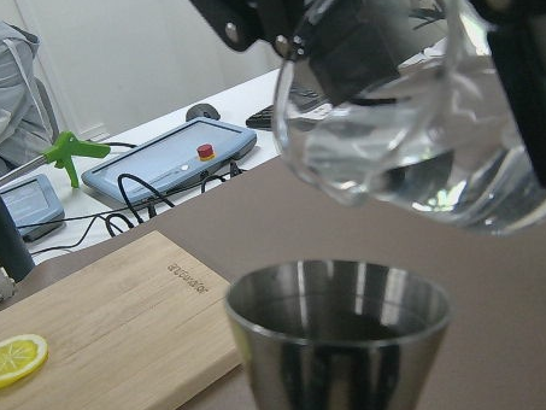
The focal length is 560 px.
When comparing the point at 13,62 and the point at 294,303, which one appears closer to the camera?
the point at 294,303

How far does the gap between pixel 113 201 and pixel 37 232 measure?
0.447ft

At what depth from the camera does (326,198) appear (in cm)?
65.4

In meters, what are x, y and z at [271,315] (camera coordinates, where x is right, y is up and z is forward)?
(0.000, -0.026, 0.133)

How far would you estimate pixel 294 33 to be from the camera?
0.135m

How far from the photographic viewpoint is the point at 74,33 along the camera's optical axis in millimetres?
2436

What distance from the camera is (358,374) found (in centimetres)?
9.7

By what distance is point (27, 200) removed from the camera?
1049 mm

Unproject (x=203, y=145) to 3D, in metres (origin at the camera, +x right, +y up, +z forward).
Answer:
(-0.131, 0.112, 1.049)

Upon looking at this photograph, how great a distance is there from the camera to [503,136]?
0.115 metres

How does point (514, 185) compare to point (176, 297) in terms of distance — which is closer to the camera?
point (514, 185)

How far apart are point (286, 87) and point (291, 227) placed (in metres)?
0.478

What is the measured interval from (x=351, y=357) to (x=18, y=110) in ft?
4.176

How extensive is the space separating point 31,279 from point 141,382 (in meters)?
0.265

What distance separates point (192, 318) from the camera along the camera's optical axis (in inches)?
19.22

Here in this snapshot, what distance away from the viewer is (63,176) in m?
1.178

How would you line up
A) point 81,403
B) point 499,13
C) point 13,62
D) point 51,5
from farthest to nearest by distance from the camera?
1. point 51,5
2. point 13,62
3. point 81,403
4. point 499,13
